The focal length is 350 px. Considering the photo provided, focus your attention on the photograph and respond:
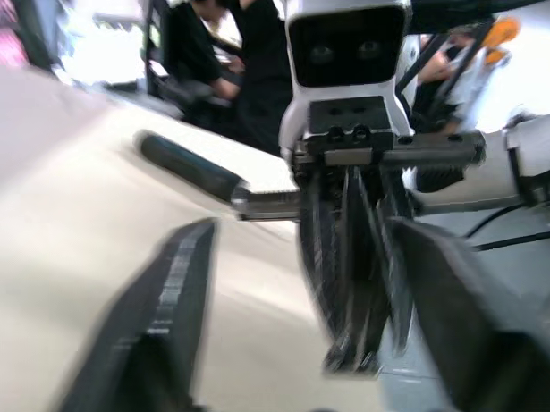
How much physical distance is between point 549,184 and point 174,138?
51.3cm

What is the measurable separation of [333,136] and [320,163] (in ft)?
0.039

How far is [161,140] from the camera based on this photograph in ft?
1.689

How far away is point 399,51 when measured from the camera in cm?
14.3

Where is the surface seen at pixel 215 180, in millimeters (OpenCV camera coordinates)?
(-80, -34, 484)

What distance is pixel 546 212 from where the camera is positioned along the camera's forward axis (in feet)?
0.859

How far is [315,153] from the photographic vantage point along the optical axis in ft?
0.475

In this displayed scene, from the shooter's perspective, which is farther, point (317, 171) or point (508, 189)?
point (508, 189)

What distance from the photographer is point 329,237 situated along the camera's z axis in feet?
0.418

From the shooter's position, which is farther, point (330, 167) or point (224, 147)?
point (224, 147)

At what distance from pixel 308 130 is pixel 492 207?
233 mm

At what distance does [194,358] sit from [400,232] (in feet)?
0.201

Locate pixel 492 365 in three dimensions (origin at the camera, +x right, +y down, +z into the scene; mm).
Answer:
(38, 28, 60)

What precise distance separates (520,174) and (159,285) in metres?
0.301

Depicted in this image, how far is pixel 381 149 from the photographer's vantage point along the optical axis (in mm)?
141

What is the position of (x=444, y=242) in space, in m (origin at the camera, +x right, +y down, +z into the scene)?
(0.037, 0.008, 0.077)

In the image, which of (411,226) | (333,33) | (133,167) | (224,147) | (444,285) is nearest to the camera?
(444,285)

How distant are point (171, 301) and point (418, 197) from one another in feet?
0.952

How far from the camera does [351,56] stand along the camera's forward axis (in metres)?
0.142

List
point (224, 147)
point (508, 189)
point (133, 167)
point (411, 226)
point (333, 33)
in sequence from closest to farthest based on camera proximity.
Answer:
point (411, 226)
point (333, 33)
point (508, 189)
point (133, 167)
point (224, 147)

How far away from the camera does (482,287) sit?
0.063 meters

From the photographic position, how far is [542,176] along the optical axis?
0.857 ft

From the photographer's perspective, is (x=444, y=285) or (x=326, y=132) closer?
(x=444, y=285)
